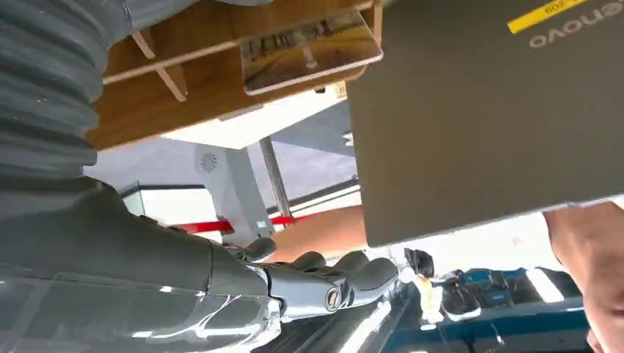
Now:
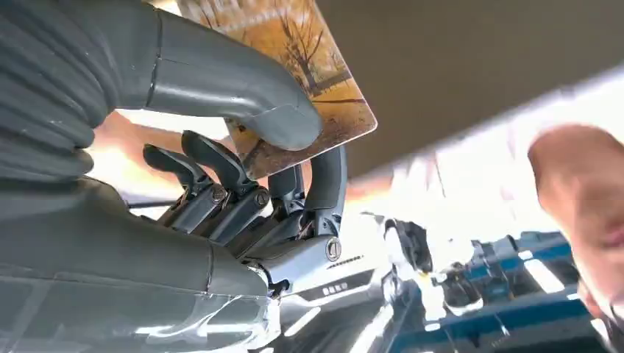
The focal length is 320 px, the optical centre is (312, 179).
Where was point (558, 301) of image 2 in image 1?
[556, 313]
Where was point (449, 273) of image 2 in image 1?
[449, 279]
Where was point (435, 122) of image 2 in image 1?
[452, 205]
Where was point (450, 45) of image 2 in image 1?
[471, 131]
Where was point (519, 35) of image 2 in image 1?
[535, 137]
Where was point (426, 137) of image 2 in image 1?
[442, 219]
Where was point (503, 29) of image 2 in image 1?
[521, 126]
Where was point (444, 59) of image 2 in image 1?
[464, 145]
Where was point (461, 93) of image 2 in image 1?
[477, 182]
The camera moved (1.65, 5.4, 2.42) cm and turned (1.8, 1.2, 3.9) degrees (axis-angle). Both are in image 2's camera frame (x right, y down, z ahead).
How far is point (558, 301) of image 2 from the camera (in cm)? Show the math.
In image 1: (556, 313)
Lens distortion: small
Corrected for the turn = (556, 313) rotated by (-1.8, -1.2, -3.9) degrees = (557, 306)
Disparity in y = 306 - 301 = 5 px, too small to triangulate
Depth: about 346.8 cm
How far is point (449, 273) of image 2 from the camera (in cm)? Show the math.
In image 1: (449, 279)
Lens distortion: small
Corrected for the turn = (449, 279) rotated by (-1.8, -1.2, -3.9) degrees = (449, 280)
Disparity in y = 280 - 273 = 7 px, too small to triangulate
Depth: about 194.3 cm
